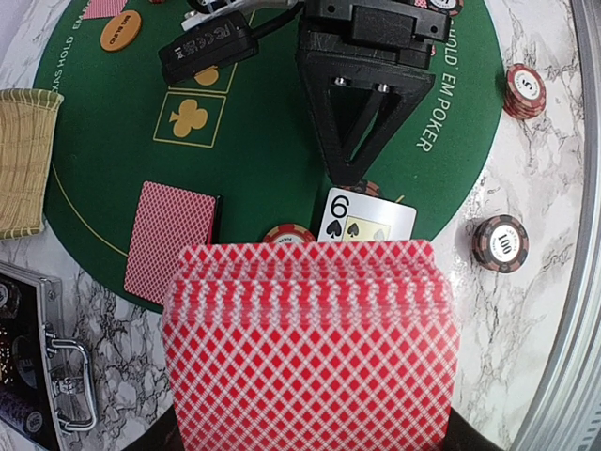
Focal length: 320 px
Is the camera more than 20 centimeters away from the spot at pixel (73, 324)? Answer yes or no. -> yes
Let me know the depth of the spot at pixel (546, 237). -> Close to 21.0 centimeters.
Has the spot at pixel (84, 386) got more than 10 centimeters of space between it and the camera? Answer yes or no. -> yes
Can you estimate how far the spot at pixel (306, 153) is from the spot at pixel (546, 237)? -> My estimate is 20.7 centimeters.
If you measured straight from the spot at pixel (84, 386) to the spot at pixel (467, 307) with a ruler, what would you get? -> They're about 34.7 centimeters apart.
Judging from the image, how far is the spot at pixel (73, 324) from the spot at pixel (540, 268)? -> Just about 42.1 centimeters.
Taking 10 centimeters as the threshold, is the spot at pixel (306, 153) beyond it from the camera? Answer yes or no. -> yes
